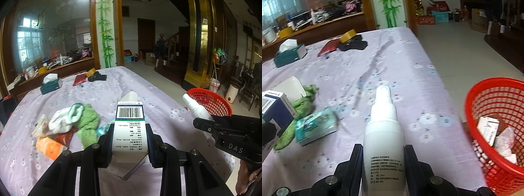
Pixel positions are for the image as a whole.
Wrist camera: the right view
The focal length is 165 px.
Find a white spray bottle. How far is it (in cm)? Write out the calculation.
Position in the image: (383, 135)
Opposite edges: (362, 145), (404, 145)
Apparent span = 404 − 362 = 42 px
True span ≈ 2.9 cm
Depth = focal length × true span / apparent span = 165 × 2.9 / 42 = 11.4 cm
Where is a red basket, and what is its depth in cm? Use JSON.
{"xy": [519, 130], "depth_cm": 25.3}
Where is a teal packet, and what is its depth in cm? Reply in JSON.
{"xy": [315, 126], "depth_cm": 25.3}
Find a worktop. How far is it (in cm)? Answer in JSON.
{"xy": [398, 71], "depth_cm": 37.7}
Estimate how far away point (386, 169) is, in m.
0.10
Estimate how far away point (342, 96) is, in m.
0.34
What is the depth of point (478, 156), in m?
0.19
